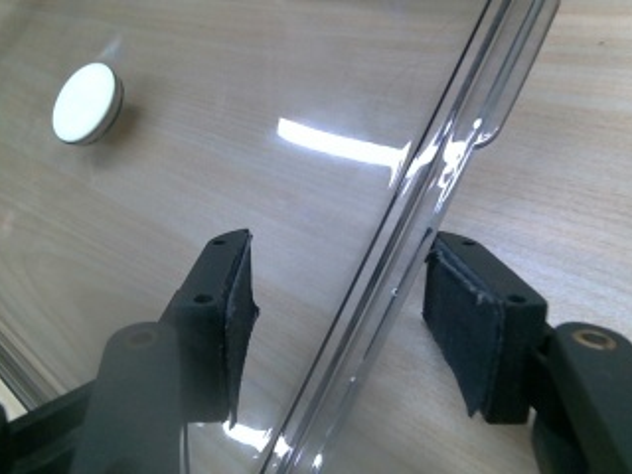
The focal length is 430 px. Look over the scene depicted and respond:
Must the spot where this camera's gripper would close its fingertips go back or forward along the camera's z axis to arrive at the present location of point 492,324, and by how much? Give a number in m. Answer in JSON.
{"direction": "back", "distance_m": 0.045}

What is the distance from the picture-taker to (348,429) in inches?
4.28

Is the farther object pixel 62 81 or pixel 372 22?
pixel 62 81

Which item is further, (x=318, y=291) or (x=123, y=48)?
(x=123, y=48)

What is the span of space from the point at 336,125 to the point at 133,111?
10.0 cm

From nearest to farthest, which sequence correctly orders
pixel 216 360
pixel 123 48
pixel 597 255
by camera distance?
pixel 216 360 → pixel 597 255 → pixel 123 48

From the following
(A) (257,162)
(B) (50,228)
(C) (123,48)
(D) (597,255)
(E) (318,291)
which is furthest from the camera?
(C) (123,48)

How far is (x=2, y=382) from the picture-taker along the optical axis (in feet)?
0.506

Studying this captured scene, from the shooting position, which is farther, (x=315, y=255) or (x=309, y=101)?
(x=309, y=101)

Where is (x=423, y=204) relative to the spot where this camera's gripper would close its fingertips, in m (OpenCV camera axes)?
(0.026, -0.016, 0.011)

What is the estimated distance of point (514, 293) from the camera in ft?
0.224

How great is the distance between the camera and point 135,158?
0.176 m

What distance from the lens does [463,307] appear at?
3.05 inches

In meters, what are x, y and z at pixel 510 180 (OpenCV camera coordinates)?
(0.052, -0.015, 0.117)

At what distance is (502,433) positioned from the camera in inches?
3.76

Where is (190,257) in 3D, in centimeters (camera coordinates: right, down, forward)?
(-4.2, 0.7, 14.2)

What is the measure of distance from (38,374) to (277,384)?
0.321ft

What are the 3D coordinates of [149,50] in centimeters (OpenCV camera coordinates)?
(-7.9, -8.8, 20.0)

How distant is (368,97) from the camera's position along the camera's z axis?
0.475 feet

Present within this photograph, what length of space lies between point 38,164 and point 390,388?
19.1 centimetres

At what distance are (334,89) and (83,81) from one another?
0.113 m

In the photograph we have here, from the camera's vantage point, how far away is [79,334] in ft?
0.499

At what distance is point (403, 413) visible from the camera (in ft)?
0.344

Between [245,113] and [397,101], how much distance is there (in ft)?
0.189

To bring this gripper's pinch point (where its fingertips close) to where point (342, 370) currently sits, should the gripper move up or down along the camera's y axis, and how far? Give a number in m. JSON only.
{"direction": "down", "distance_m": 0.029}

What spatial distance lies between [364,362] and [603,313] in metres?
0.056

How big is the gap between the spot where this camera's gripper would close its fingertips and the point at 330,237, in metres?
0.019
